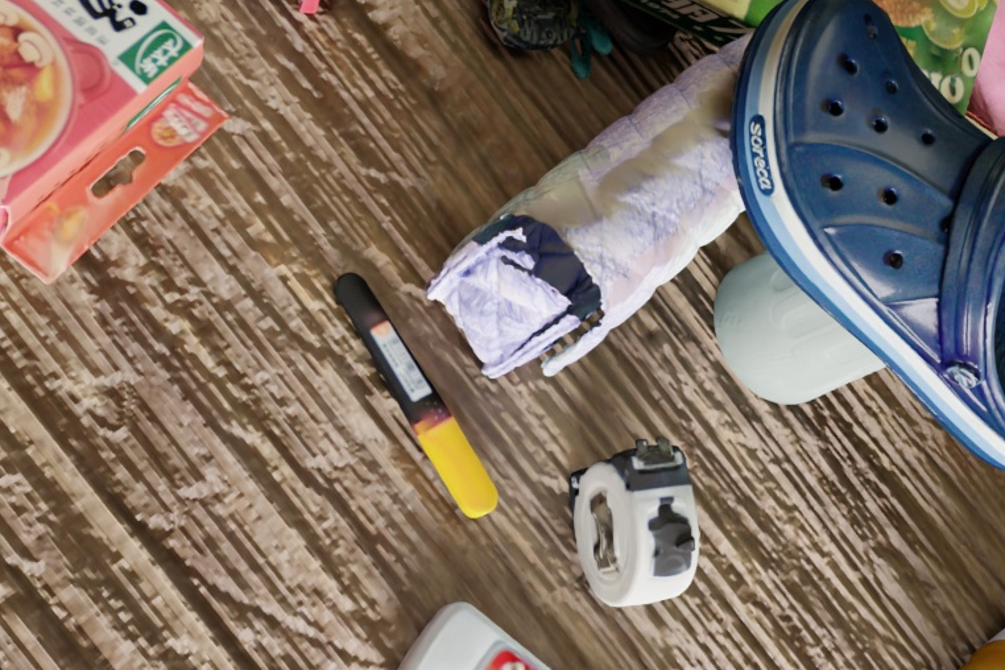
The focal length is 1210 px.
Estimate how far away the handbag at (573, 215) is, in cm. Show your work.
Edge pixels: (427, 289), (745, 49)
True span across the view ~ 18.6 cm
Span in the image = sqrt((745 - 427)**2 + (289 - 49)**2) = 398 px
Depth = focal length * true span / span in the image = 1210 * 18.6 / 398 = 56.5 cm
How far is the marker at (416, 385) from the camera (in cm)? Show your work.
Edge pixels: (341, 274), (487, 515)
True span across the view ~ 12.5 cm
Span in the image = sqrt((487 - 341)**2 + (515 - 274)**2) = 282 px
Depth = focal length * true span / span in the image = 1210 * 12.5 / 282 = 53.6 cm
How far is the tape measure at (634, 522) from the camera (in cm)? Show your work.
Edge pixels: (637, 440), (637, 606)
True span across the view ~ 7.4 cm
Span in the image = 606 - 440 = 166 px
Depth = focal length * true span / span in the image = 1210 * 7.4 / 166 = 53.9 cm
